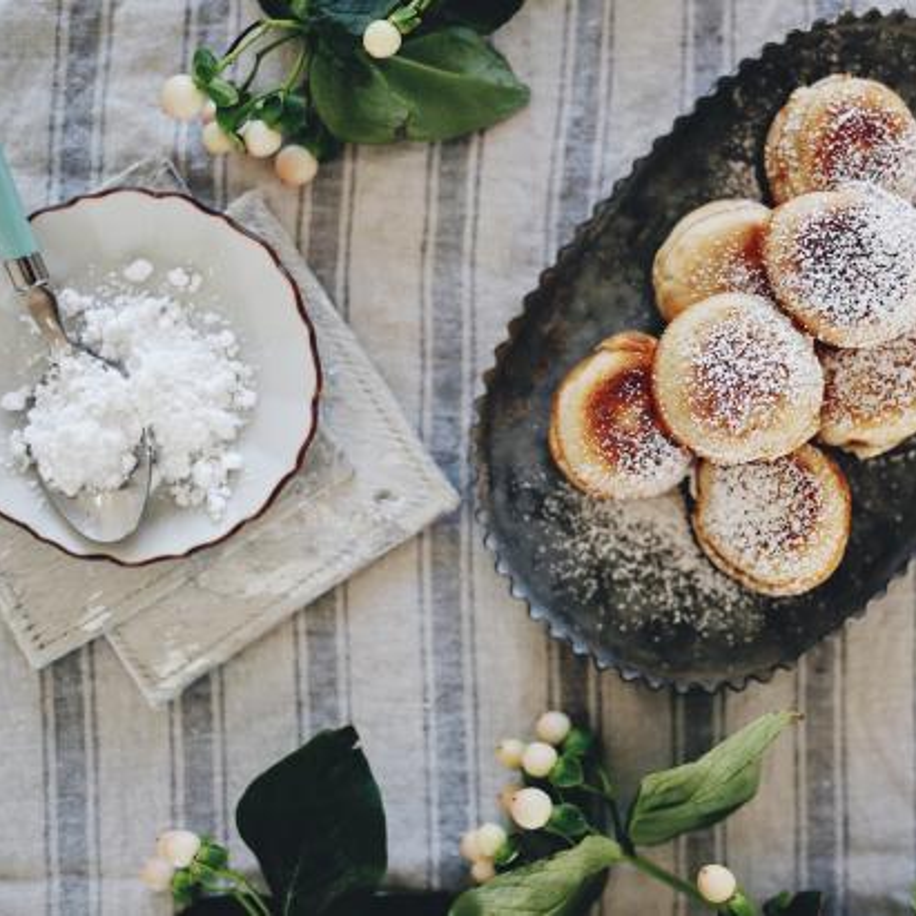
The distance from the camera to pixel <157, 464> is 61.9cm.
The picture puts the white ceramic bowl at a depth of 62.9cm.
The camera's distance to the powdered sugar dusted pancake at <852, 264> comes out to 59.9cm.
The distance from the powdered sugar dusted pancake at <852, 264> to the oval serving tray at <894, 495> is 7.7cm.
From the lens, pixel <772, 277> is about 60.8cm away.
